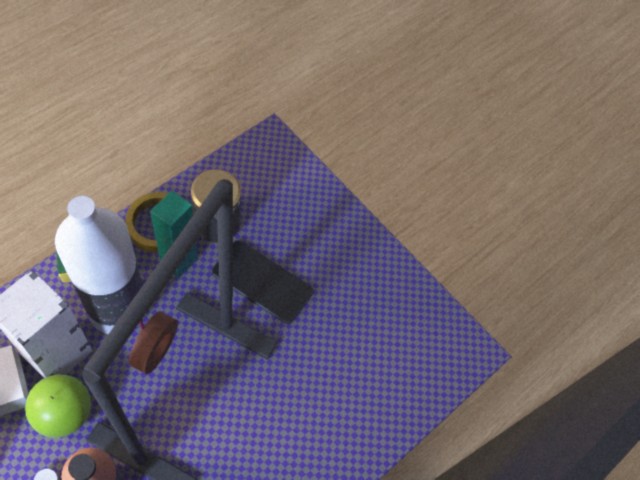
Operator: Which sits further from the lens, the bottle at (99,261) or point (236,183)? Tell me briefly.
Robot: Point (236,183) is the farther one.
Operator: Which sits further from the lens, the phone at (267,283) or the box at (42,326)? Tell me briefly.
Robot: The phone is the farther one.
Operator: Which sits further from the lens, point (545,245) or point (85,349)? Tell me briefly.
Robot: Point (545,245) is the farther one.
